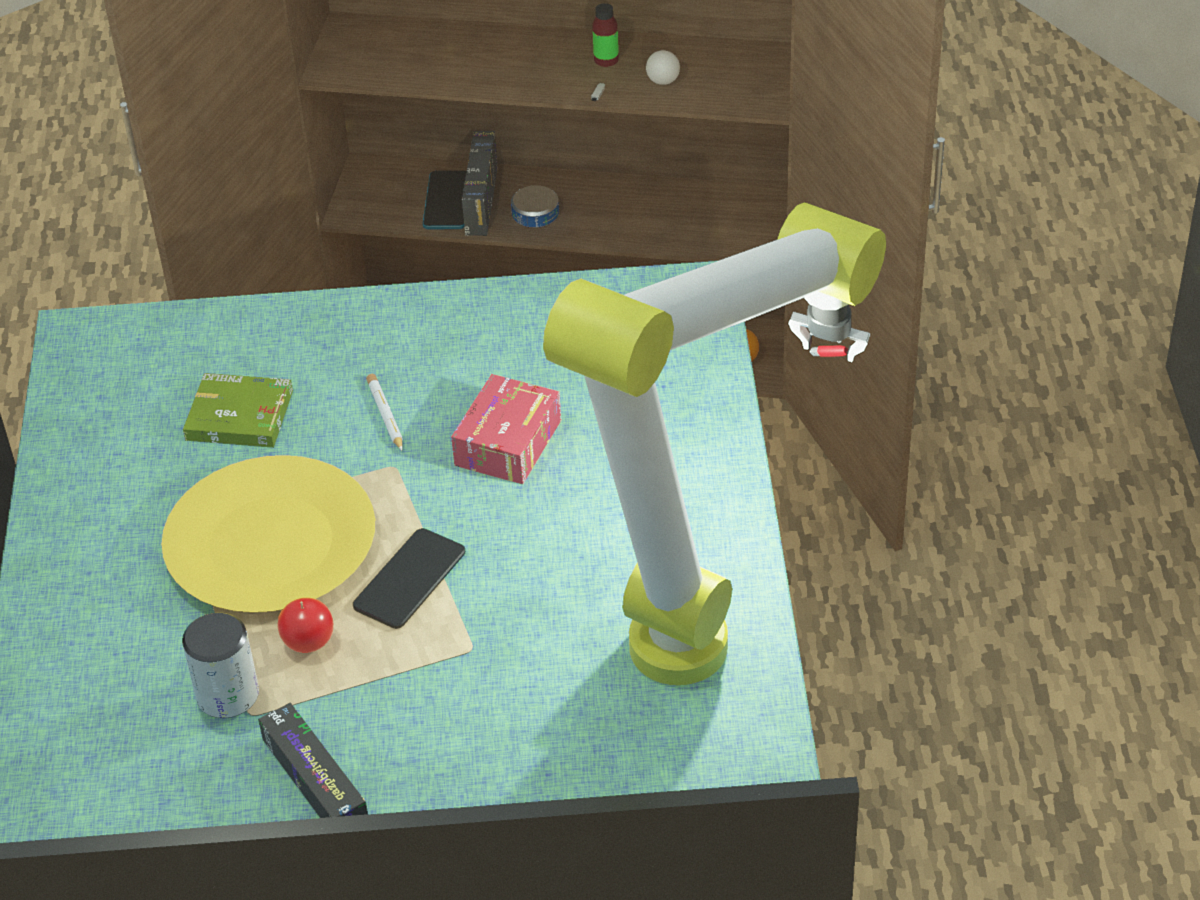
Going straight from the phone at [409, 578] to the box at [310, 764] covers 0.3 meters.
Seen from the camera, the box at [310, 764] lies at a depth of 2.7 meters.
Between the can at [220, 665] and the spot at [459, 79], the distance is 1.6 meters.
The picture puts the spot at [343, 476] at a depth of 3.0 meters.
The direct distance between the spot at [1066, 385] and the spot at [393, 558] works out to 1.9 meters.
